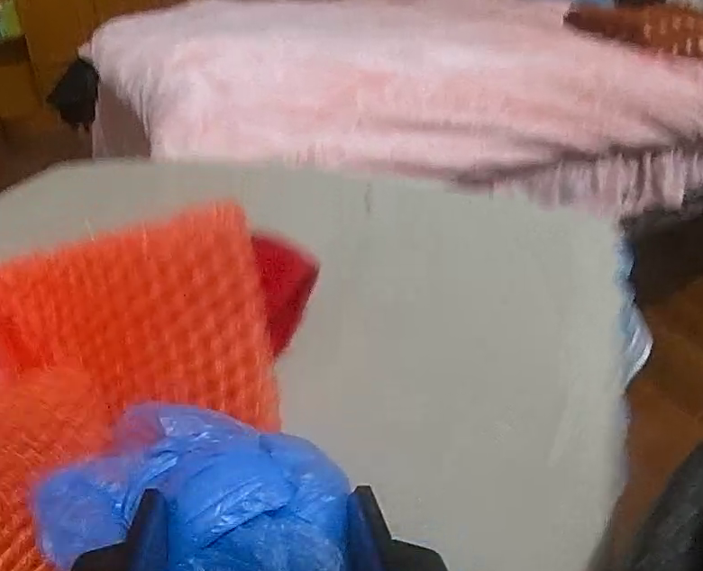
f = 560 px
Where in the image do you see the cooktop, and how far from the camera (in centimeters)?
no cooktop visible
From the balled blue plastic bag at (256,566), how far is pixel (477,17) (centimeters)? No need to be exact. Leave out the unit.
172
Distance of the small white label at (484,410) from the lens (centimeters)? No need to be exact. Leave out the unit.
not found
